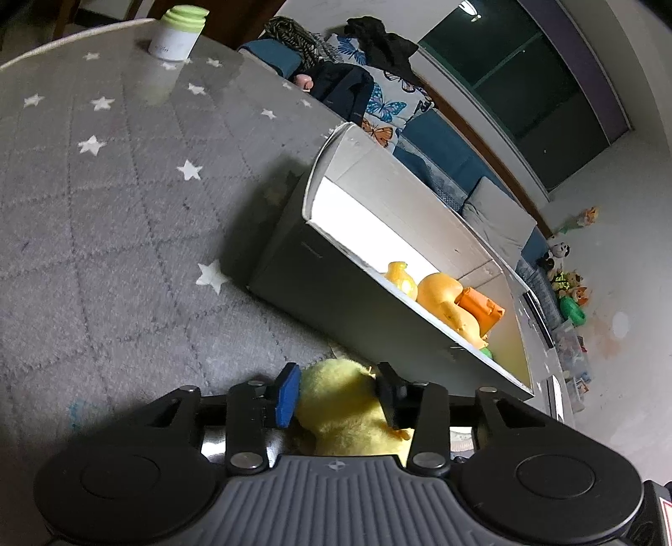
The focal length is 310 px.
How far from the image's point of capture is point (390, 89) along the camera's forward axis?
129.2 centimetres

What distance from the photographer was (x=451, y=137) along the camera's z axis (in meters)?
1.67

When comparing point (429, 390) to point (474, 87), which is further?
point (474, 87)

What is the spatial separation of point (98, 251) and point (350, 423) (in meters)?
0.17

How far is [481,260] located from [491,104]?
8.590ft

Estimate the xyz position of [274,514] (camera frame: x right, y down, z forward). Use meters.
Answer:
(-0.011, 0.037, 0.043)

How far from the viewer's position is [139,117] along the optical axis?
202mm

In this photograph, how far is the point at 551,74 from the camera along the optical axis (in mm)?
1715

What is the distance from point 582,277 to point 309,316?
266.8 centimetres

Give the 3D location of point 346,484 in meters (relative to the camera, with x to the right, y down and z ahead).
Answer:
(0.002, 0.037, 0.053)

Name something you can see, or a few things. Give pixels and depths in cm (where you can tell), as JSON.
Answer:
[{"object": "orange block", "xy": [481, 308], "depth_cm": 28.0}, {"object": "blue sofa", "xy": [441, 142], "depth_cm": 168.6}, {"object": "small yellow toy", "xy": [400, 279]}, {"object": "green lid", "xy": [179, 24]}, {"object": "desk", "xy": [105, 234], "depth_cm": 14.5}, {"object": "yellow plush chick", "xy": [340, 412], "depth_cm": 14.9}]

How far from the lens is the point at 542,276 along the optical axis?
83.49 inches

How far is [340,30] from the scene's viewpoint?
4.281ft

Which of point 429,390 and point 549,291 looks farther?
point 549,291

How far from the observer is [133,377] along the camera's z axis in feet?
0.41

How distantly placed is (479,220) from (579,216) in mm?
1240

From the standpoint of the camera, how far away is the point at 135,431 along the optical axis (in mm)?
61

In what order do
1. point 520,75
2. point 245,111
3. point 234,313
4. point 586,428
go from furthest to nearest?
point 520,75, point 586,428, point 245,111, point 234,313
